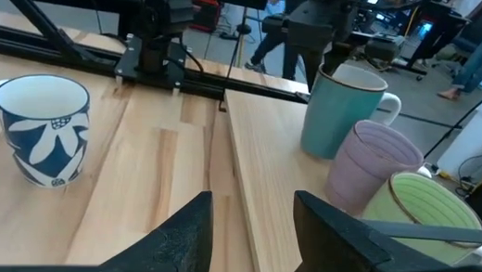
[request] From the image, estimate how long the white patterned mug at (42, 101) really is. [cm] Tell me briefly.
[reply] About 12.8 cm, I think.
